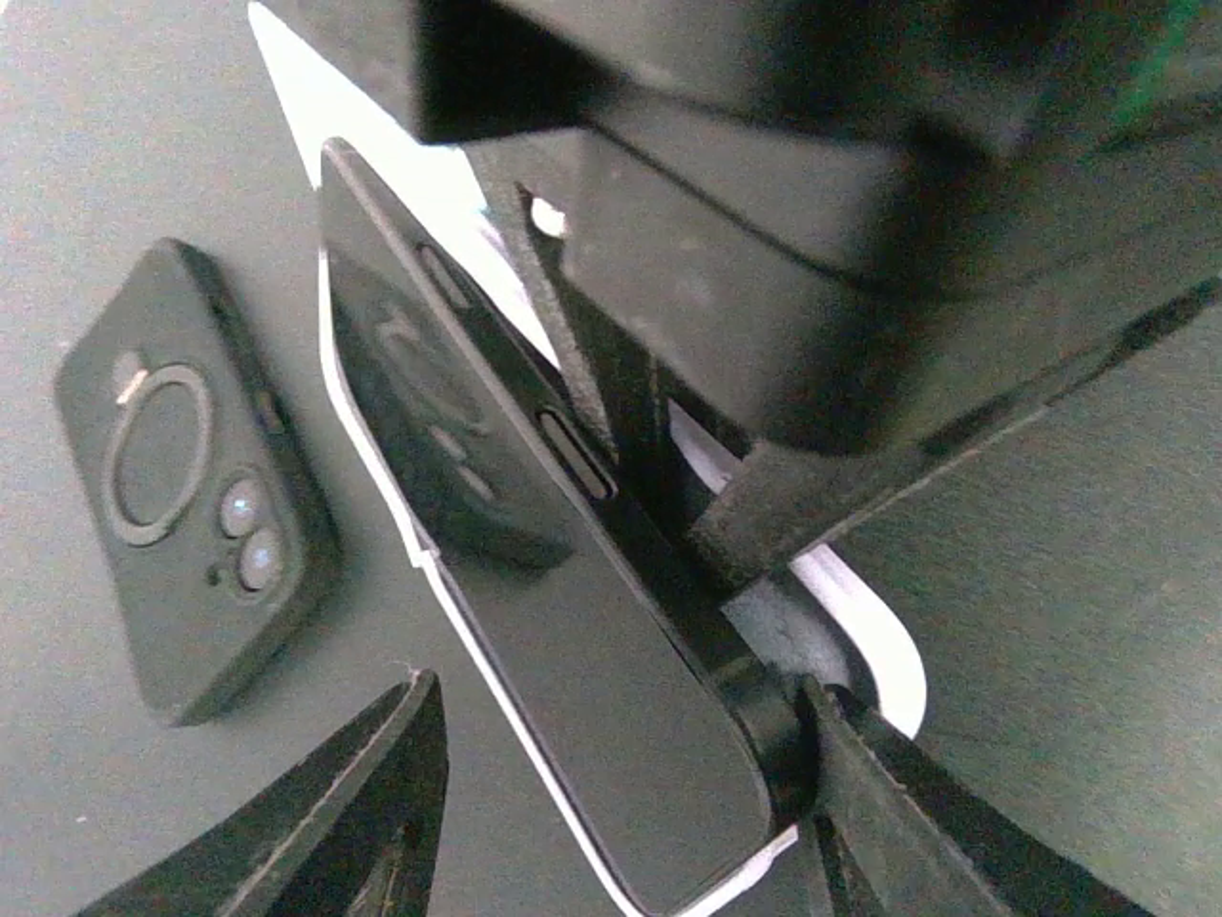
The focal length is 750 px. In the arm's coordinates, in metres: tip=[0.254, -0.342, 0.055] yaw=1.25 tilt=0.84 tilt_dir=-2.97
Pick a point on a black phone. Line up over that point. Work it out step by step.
Black phone: pixel (205, 497)
Spot straight below the gripper: (642, 720)
Gap right in the image ≈ -0.148 m
Gap up in the image ≈ 0.052 m
Image right, in the arm's axes = (cos(yaw), sin(yaw)) = (cos(1.25), sin(1.25)) = (0.315, 0.949)
Image up, in the arm's axes = (-sin(yaw), cos(yaw)) = (-0.949, 0.315)
Move = gap right × image right + gap up × image up = -0.148 × (0.315, 0.949) + 0.052 × (-0.949, 0.315) = (-0.096, -0.124) m
Target = tip + move = (0.254, -0.342) + (-0.096, -0.124) = (0.158, -0.466) m
Distance to move = √((-0.096)² + (-0.124)²) = 0.157 m
Lined up already (within 0.02 m)? 0.157 ≥ 0.02, so no
